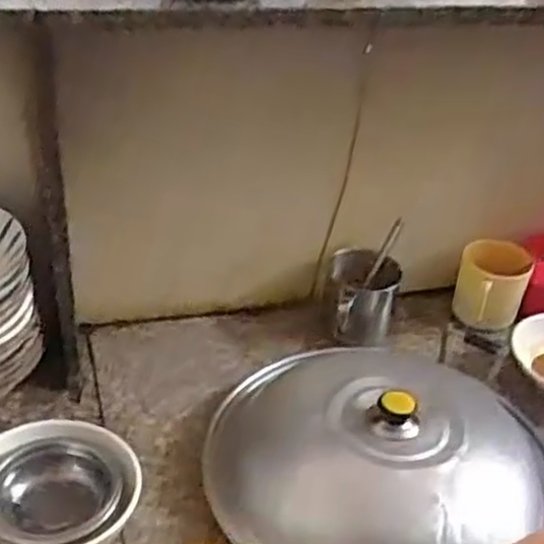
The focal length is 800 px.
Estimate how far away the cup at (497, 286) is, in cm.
112.9
